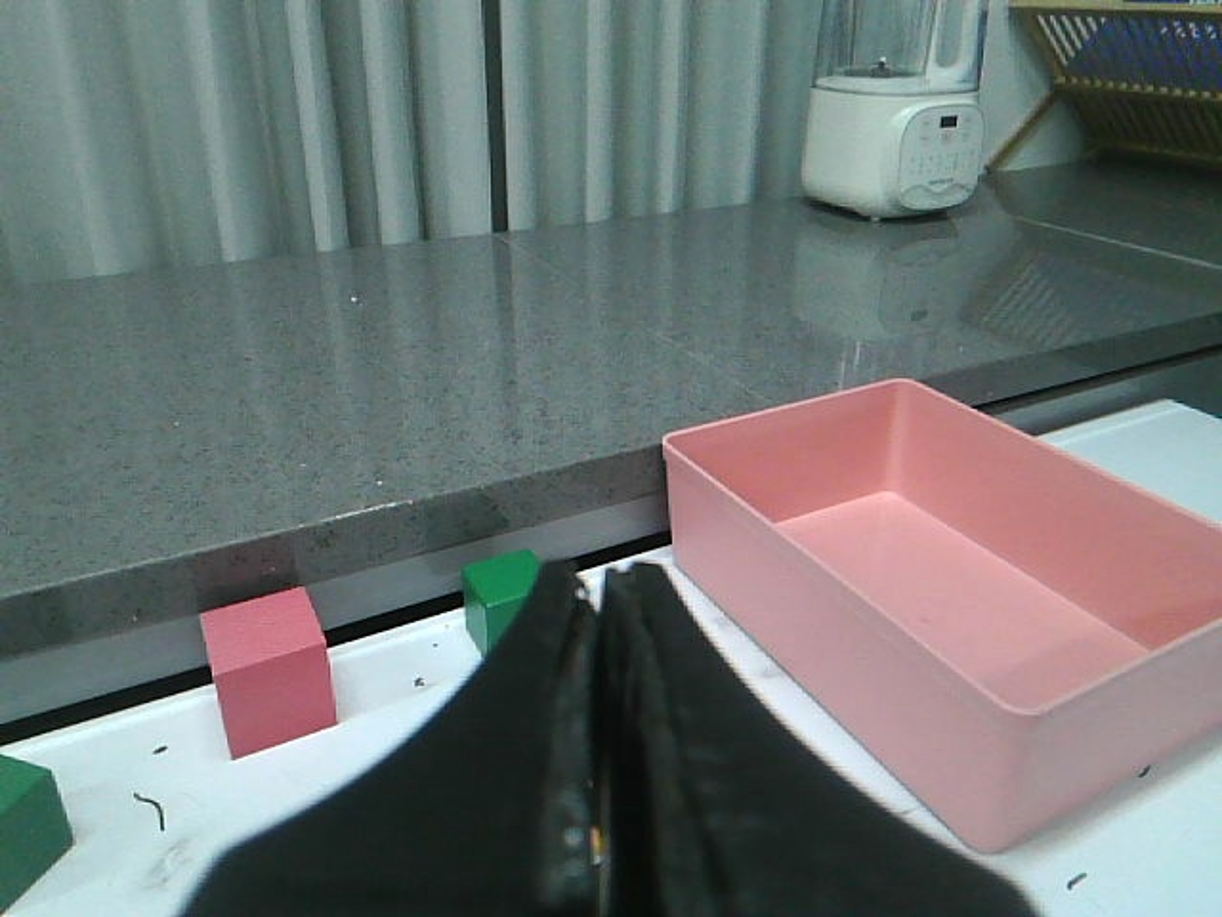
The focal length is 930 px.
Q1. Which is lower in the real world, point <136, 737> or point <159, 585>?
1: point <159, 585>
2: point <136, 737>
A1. 2

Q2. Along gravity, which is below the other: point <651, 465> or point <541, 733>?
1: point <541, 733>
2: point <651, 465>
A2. 2

